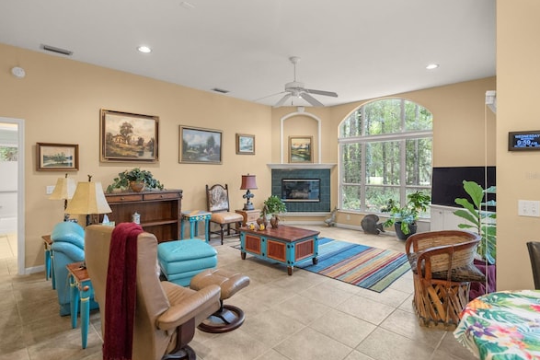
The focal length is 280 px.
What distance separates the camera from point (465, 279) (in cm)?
254

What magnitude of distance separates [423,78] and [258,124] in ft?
12.0

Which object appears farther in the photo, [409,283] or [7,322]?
[409,283]

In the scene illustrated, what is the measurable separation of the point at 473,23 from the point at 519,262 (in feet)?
8.65

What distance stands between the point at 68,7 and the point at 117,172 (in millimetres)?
2549

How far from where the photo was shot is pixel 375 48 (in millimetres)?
3822

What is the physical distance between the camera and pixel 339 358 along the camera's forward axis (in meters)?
2.16

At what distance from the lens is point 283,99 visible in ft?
14.4

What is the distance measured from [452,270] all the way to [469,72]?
12.6 ft

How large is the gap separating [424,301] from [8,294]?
446 cm

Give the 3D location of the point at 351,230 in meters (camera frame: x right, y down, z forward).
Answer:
(1.95, 1.21, 6.74)

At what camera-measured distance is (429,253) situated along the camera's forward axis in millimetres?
2533

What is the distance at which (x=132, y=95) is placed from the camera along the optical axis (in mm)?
4808

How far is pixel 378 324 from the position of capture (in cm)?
265

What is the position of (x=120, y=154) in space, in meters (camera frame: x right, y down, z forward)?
(-2.54, -0.44, 4.68)

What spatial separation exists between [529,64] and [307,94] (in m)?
2.55

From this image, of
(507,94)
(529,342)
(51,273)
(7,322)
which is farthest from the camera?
(51,273)

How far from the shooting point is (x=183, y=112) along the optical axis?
5.52m

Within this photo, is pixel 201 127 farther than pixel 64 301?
Yes

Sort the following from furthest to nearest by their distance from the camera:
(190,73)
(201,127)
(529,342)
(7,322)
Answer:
(201,127)
(190,73)
(7,322)
(529,342)

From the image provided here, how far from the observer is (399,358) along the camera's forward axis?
7.11 feet

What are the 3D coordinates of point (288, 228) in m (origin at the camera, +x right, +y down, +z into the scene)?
(0.29, 0.78, 4.52)

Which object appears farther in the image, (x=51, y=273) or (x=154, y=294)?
(x=51, y=273)
